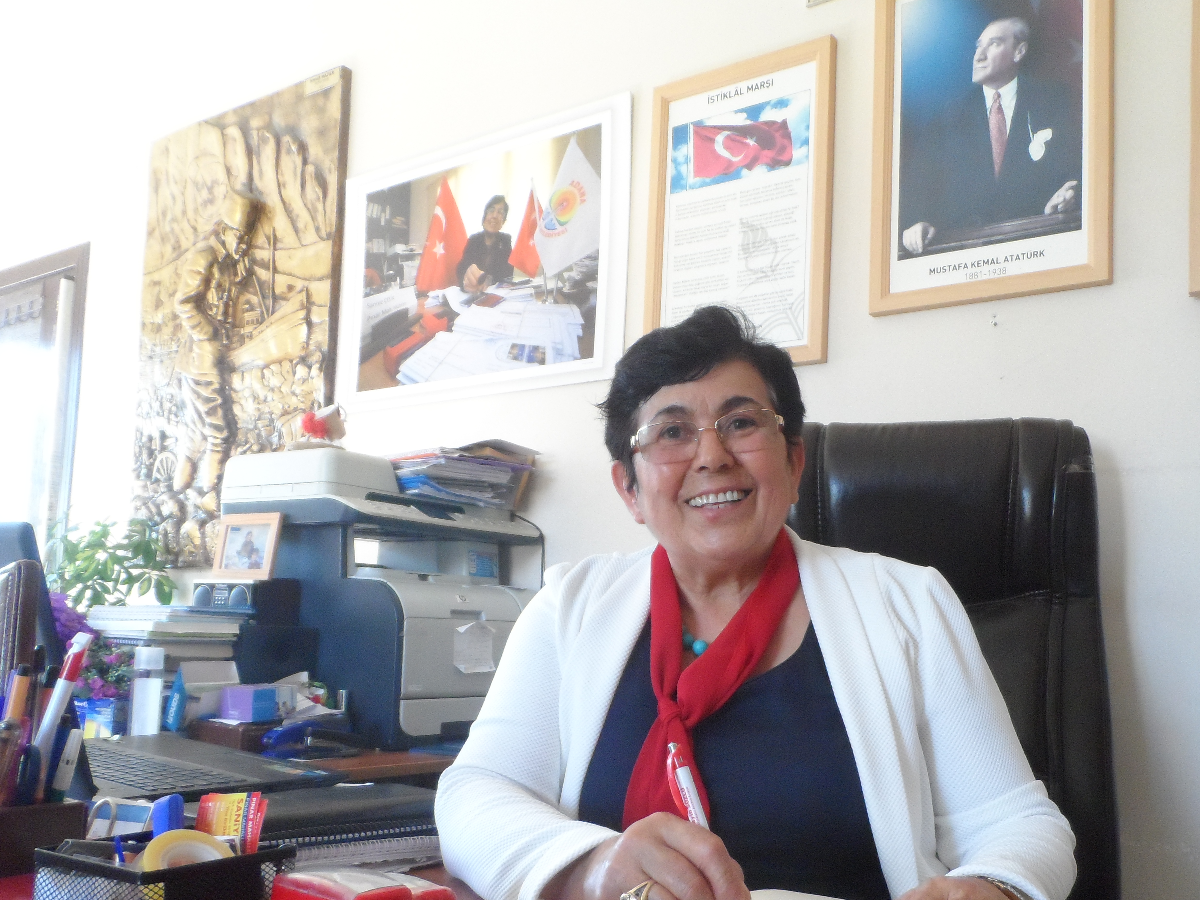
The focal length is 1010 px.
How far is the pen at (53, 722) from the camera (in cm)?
66.6
